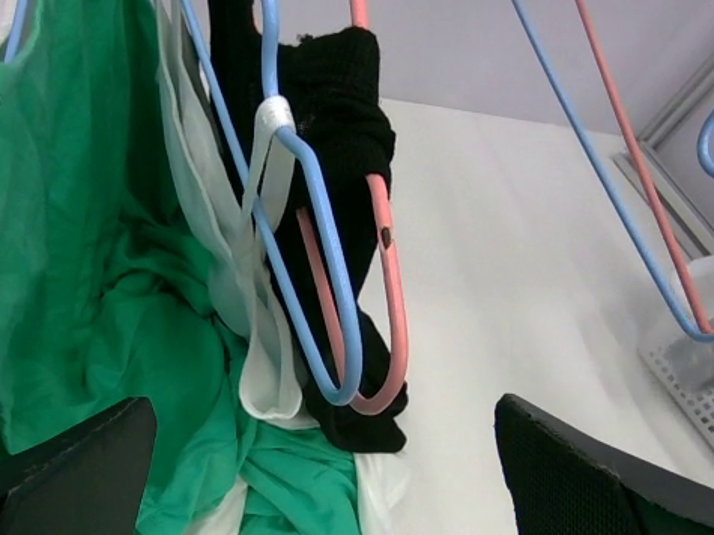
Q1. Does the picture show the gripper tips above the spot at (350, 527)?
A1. Yes.

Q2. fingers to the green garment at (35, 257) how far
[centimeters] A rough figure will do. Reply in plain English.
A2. Measured from the fingertips, the green garment at (35, 257) is 15 centimetres away.

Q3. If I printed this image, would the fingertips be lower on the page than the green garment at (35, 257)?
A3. Yes.

